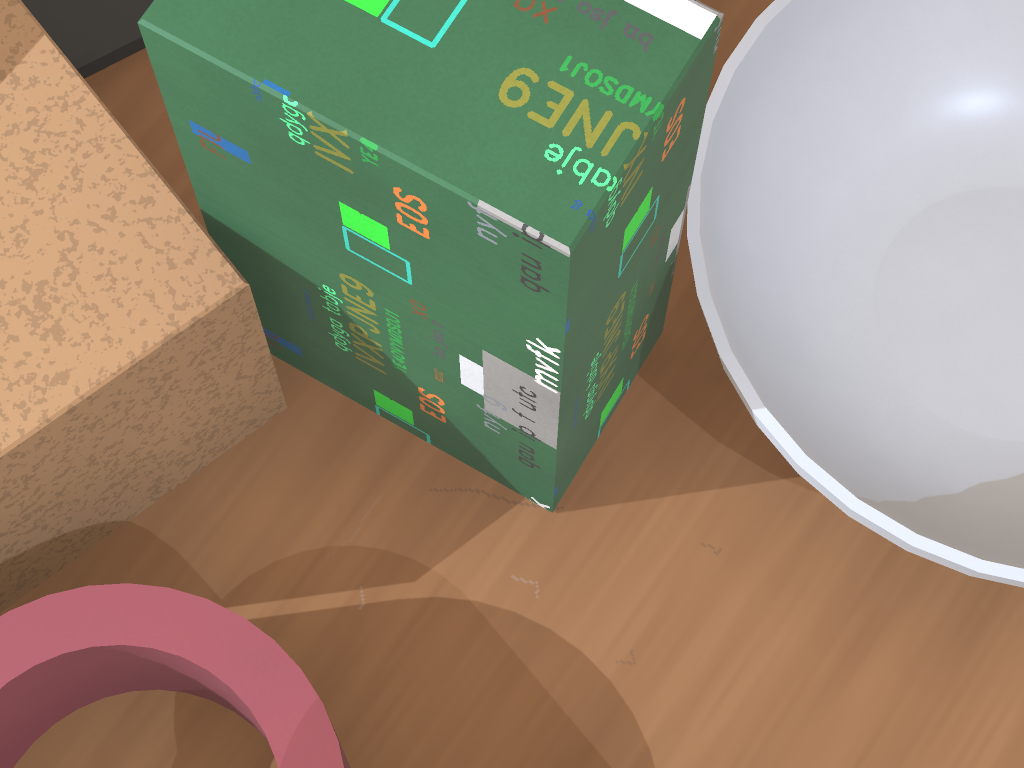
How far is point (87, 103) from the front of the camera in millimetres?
449

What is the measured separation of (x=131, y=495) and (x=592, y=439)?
115mm

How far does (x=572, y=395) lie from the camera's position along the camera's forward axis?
433mm

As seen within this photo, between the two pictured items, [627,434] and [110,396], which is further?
[627,434]

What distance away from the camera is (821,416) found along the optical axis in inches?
19.37

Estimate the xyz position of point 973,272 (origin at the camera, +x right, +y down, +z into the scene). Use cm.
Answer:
(12.1, -2.9, 51.9)

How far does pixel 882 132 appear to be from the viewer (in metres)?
0.524

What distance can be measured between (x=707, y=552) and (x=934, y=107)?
0.444 feet

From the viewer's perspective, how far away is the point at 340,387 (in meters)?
0.506

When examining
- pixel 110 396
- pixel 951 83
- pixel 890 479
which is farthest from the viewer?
pixel 951 83

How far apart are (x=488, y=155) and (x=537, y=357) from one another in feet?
0.202

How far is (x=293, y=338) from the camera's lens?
1.609 feet

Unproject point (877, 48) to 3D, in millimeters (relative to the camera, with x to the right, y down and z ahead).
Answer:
(95, -87, 516)

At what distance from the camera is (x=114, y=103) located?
1.774 ft

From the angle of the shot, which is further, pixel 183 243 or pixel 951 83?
pixel 951 83

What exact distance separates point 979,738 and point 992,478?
0.213ft

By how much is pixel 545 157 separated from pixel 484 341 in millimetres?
68

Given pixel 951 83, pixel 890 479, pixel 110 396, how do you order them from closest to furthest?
pixel 110 396 < pixel 890 479 < pixel 951 83

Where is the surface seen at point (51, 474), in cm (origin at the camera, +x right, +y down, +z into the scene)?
(-10.3, 2.0, 44.5)

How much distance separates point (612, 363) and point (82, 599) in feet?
0.434

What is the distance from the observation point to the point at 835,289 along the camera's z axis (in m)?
0.515

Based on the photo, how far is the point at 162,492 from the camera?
0.498 meters
